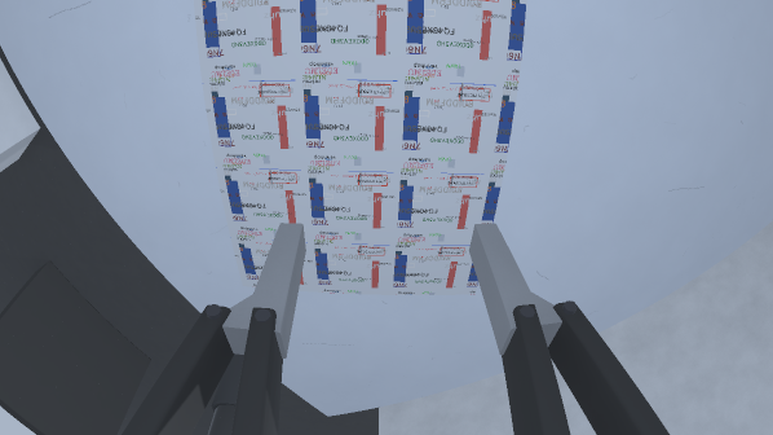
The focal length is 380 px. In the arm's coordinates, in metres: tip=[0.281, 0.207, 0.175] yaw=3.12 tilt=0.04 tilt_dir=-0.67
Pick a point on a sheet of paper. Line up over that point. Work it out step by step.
Sheet of paper: at (361, 83)
Spot straight below the gripper: (385, 128)
Gap right in the picture: about -0.016 m
Gap up in the picture: about 0.031 m
Picture right, in the arm's axes = (cos(yaw), sin(yaw)) = (cos(3.12), sin(3.12)) = (-1.000, 0.022)
Picture up, in the arm's axes = (-sin(yaw), cos(yaw)) = (-0.022, -1.000)
Move = gap right * picture right + gap up * picture up = -0.016 * (-1.000, 0.022) + 0.031 * (-0.022, -1.000) = (0.015, -0.031) m
Target = tip + move = (0.281, 0.207) + (0.015, -0.031) = (0.296, 0.176) m
Length of the move = sqrt(0.015^2 + (-0.031)^2) = 0.034 m
Lined up already (within 0.02 m)? 0.034 >= 0.02, so no
